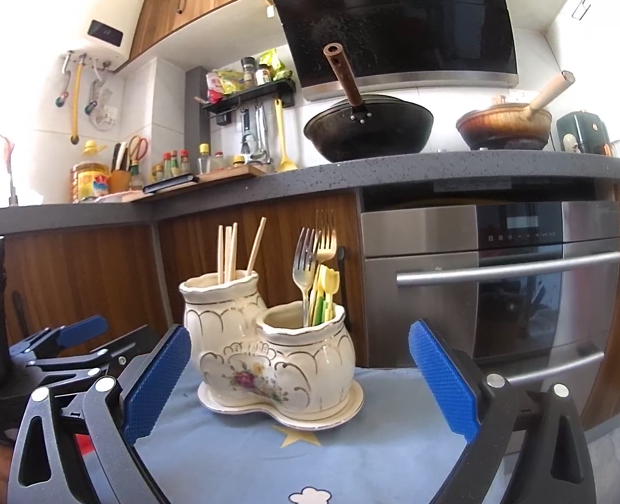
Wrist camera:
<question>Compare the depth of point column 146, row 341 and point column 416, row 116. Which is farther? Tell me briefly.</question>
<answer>Looks like point column 416, row 116.</answer>
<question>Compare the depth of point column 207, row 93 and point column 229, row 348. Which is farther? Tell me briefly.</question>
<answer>Looks like point column 207, row 93.</answer>
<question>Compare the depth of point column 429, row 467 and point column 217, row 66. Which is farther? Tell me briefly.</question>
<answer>Looks like point column 217, row 66.</answer>
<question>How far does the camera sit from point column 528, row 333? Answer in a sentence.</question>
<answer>It's 0.376 m away.</answer>
